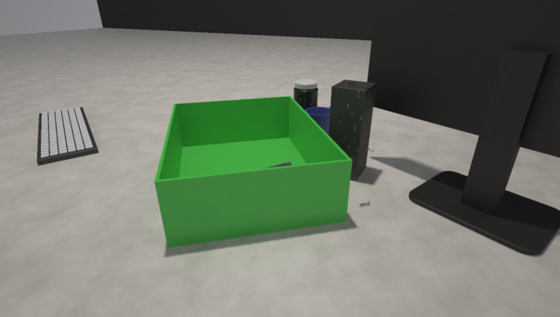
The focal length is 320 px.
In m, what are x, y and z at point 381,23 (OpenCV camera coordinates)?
(0.204, -0.272, 0.654)

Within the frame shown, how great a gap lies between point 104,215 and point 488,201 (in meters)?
0.683

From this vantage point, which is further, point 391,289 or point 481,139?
point 481,139

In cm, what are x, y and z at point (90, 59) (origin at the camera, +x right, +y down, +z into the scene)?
(-127.2, -66.4, 218.3)

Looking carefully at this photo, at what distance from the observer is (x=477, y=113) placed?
562mm

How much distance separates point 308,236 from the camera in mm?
534

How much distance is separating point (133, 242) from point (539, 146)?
65.9cm

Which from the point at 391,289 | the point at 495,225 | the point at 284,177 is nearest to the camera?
the point at 391,289

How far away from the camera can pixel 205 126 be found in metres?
0.847

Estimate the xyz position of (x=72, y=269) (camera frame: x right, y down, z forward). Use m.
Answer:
(-0.303, 0.161, 0.473)

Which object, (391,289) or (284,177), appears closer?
(391,289)

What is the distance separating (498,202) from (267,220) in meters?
0.401

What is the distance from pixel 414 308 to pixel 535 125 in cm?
34.1

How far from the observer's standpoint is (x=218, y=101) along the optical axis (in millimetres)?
827

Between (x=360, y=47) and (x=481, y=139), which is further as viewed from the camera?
(x=360, y=47)

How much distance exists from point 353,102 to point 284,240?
0.296 m

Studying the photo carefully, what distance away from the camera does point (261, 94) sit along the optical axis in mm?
1350

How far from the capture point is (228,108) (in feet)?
2.758

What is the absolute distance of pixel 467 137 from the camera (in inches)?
35.85

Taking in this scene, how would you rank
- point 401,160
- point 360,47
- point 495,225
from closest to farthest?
1. point 495,225
2. point 401,160
3. point 360,47

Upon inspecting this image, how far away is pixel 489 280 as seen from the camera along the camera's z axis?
44.9 centimetres

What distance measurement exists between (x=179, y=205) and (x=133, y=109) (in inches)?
32.47

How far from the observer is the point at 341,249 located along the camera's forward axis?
1.657 ft
